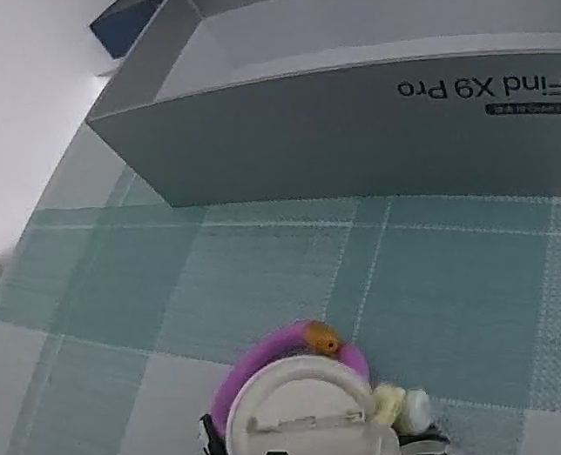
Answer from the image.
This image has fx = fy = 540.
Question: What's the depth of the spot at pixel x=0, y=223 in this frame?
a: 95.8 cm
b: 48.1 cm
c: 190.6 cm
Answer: a

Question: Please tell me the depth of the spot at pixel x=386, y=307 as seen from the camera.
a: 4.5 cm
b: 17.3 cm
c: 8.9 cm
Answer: b

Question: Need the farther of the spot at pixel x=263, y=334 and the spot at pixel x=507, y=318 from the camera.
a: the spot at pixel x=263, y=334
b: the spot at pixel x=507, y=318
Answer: a

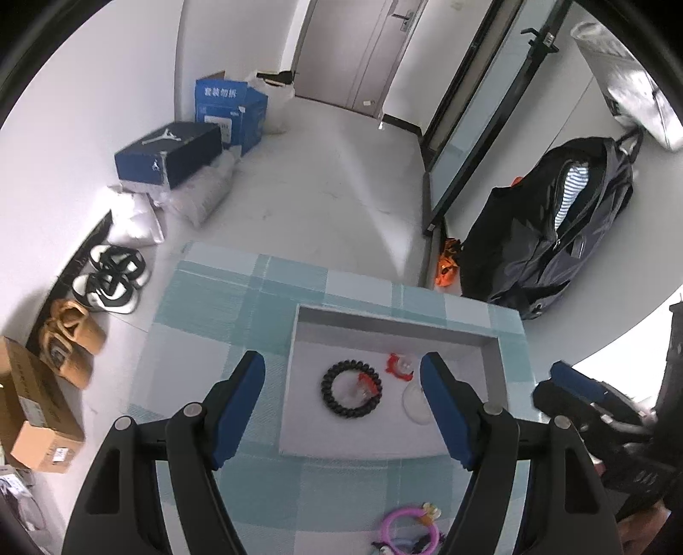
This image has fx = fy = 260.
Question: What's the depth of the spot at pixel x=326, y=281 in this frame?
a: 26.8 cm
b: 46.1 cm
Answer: a

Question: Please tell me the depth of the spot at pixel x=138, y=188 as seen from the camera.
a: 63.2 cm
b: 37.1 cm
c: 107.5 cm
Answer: a

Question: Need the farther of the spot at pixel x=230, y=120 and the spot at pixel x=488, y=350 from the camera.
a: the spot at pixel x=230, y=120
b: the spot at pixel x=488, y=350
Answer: a

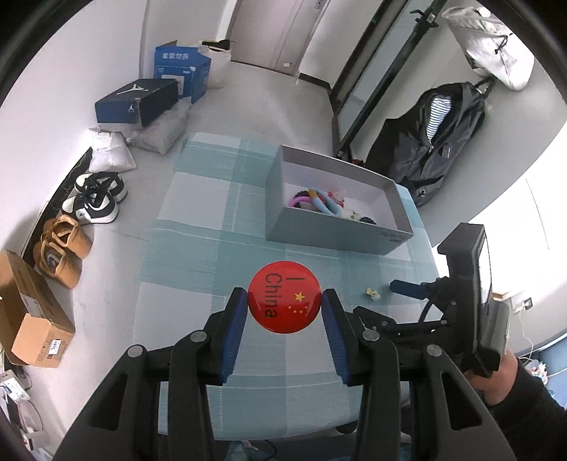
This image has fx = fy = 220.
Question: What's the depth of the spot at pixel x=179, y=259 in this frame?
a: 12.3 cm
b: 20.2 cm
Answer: b

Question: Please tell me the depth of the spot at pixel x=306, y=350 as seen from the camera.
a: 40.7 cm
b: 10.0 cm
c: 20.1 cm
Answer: c

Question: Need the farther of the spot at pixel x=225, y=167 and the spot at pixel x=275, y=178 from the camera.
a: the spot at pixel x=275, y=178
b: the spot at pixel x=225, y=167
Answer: b

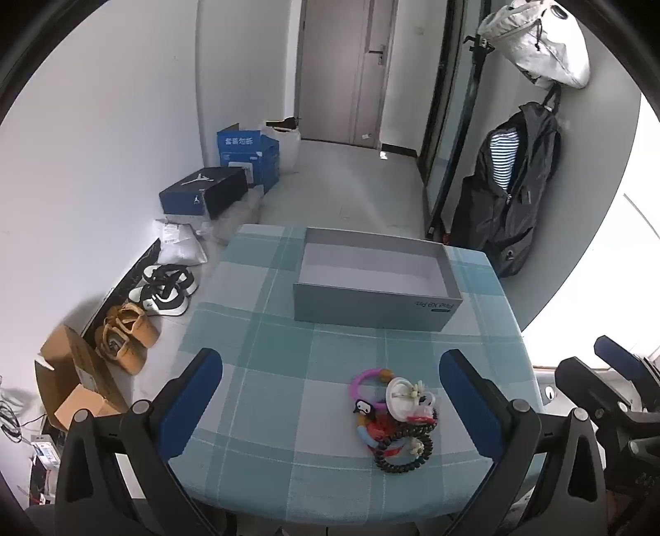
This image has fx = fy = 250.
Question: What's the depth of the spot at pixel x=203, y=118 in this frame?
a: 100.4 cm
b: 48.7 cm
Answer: a

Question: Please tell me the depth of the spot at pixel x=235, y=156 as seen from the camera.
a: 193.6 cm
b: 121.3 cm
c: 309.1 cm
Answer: b

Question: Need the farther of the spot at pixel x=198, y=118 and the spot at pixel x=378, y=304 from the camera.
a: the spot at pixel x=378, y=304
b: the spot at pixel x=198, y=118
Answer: b

